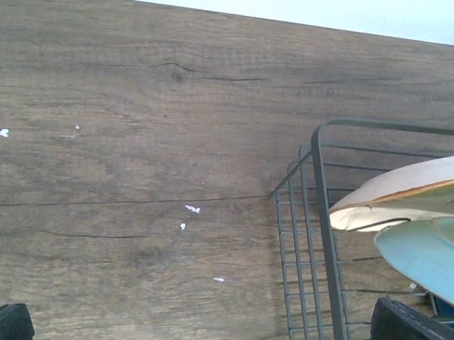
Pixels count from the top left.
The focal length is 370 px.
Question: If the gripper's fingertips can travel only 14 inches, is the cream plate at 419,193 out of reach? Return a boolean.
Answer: false

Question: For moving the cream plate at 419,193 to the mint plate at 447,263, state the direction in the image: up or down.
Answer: down

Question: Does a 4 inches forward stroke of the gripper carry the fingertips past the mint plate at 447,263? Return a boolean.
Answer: false

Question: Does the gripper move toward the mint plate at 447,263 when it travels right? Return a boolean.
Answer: true

